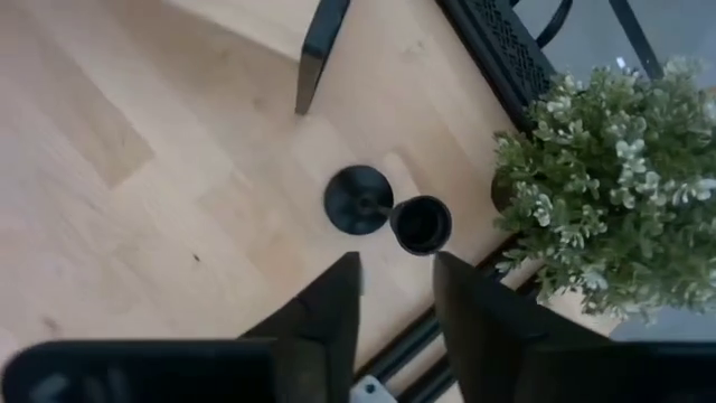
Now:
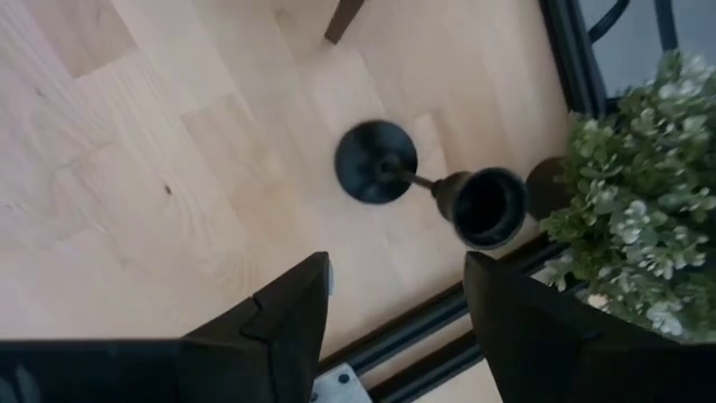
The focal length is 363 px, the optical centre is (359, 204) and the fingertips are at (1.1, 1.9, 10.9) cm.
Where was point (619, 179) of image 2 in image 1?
[542, 175]
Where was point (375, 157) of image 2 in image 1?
[354, 196]
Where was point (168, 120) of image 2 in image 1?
[186, 203]
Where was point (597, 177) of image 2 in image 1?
[523, 178]
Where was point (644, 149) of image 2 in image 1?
[549, 150]
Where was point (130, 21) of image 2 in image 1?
[146, 137]
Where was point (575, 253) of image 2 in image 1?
[529, 239]
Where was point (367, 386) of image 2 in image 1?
[395, 392]
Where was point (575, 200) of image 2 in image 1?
[512, 199]
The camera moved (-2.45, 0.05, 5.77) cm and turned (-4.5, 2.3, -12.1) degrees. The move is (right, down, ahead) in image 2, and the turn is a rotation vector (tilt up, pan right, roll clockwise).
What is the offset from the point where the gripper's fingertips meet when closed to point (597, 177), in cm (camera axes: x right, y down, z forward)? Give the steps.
Same point in image 1: (523, 178)
Lens distortion: small
With the camera's turn undone = (523, 178) rotated by (4.5, -2.3, 12.1) degrees = (511, 183)
Shift in x = 511 - 597 = -86 px
Pixels from centre = 511 - 359 = 152 px
Depth = (focal length * move right - pixels from centre * move ahead) / shift = (363 * (-2.45) - 152 * 5.77) / (-86) = (-889.35 - 877.04) / (-86) = -1766.39 / (-86) = 20.5 cm
Right of the camera: about 13.6 cm
Down from the camera: about -1.5 cm
From the fingertips = (right, down, depth) - fingertips = (13.6, -1.5, 20.5) - (1.1, 1.9, 10.9) = (12.5, -3.4, 9.6) cm
Would closing now pinch that exact spot? no
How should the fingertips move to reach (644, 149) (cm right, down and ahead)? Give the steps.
Same point in image 1: (549, 150)
Lens distortion: small
With the camera's turn undone = (549, 150) rotated by (4.5, -2.3, 12.1) degrees = (543, 161)
Shift in x = 543 - 644 = -101 px
Pixels from centre = 543 - 359 = 184 px
Depth = (focal length * move right - pixels from centre * move ahead) / shift = (363 * (-2.45) - 184 * 5.77) / (-101) = (-889.35 - 1061.68) / (-101) = -1951.03 / (-101) = 19.3 cm
Right of the camera: about 15.4 cm
Down from the camera: about -3.0 cm
From the fingertips = (right, down, depth) - fingertips = (15.4, -3.0, 19.3) - (1.1, 1.9, 10.9) = (14.3, -4.9, 8.4) cm
Would closing now pinch that exact spot? no
